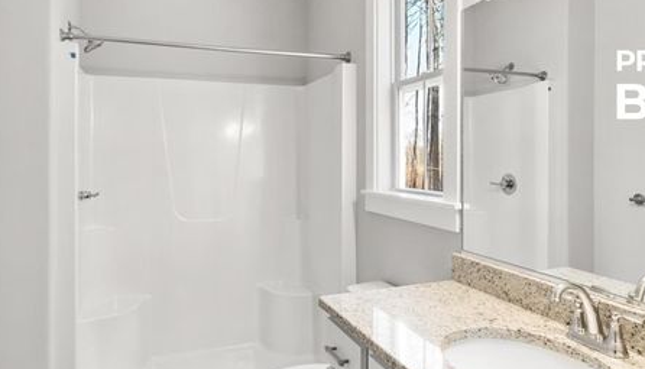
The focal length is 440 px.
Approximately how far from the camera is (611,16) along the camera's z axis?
1.06 meters

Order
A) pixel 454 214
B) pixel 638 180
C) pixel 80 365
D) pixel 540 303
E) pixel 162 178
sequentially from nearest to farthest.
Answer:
pixel 638 180 → pixel 540 303 → pixel 454 214 → pixel 80 365 → pixel 162 178

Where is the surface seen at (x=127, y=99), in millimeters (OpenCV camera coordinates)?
(-1170, -511, 2616)

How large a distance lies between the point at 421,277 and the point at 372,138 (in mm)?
701

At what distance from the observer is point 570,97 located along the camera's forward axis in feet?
3.80

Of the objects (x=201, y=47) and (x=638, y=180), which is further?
(x=201, y=47)

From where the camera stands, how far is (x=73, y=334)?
77.7 inches

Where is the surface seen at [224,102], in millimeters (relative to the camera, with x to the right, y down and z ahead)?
(-636, -534, 2831)

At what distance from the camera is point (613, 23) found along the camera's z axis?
3.45ft

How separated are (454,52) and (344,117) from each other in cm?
81

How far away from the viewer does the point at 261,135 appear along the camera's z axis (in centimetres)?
292

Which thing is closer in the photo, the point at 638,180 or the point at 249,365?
the point at 638,180

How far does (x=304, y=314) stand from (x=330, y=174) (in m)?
0.94

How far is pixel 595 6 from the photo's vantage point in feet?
3.61

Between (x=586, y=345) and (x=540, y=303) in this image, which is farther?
(x=540, y=303)

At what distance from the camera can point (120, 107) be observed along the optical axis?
2.60 m

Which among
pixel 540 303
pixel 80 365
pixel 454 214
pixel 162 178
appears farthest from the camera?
pixel 162 178

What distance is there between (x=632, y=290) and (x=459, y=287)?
57cm

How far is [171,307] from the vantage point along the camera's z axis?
108 inches

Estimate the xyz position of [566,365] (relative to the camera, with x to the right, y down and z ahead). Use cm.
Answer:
(56, 42, 100)

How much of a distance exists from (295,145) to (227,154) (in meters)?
0.46

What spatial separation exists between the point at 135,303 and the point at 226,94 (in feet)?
4.59

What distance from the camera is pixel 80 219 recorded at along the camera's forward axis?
2416mm
